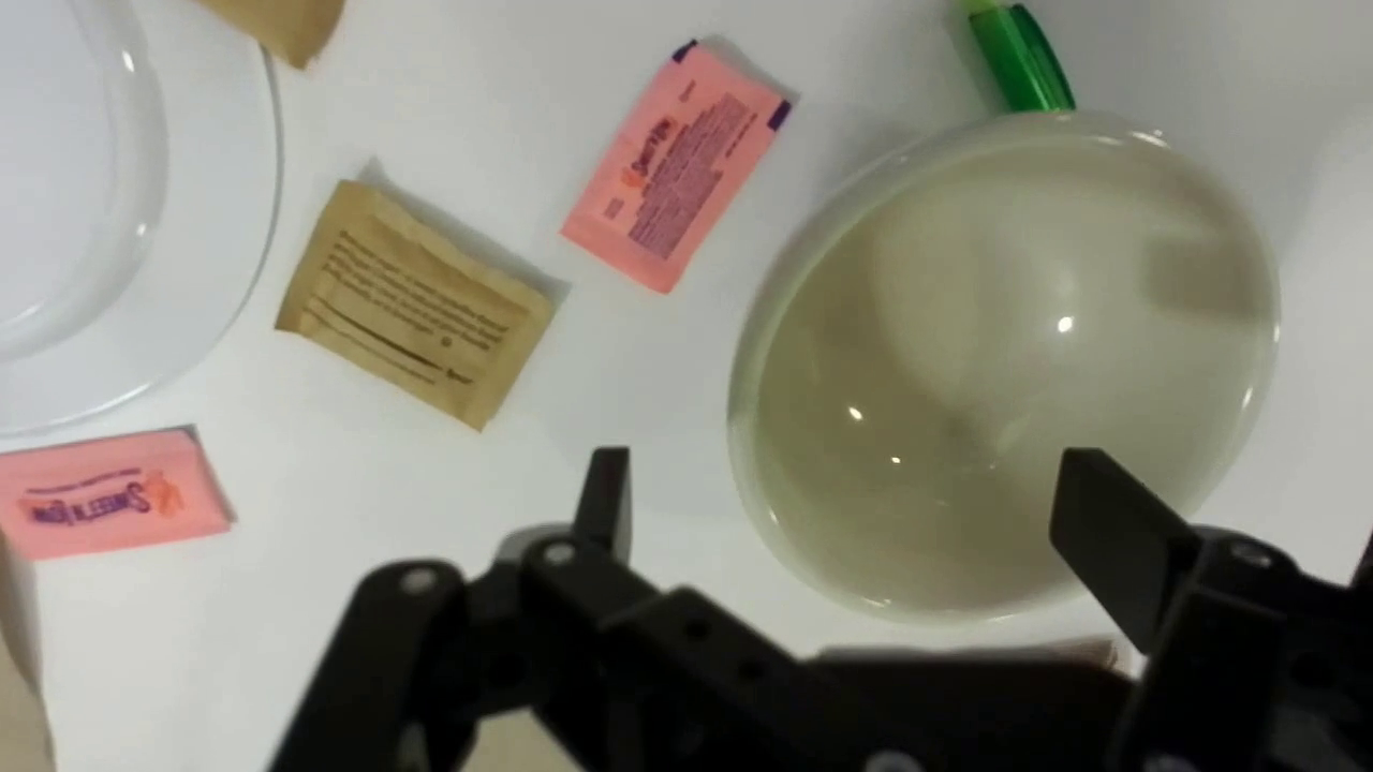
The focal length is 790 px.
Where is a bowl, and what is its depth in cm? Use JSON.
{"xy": [1019, 322], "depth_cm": 24.0}
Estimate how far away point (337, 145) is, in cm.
19.5
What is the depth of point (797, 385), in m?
0.231
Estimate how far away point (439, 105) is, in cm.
19.4
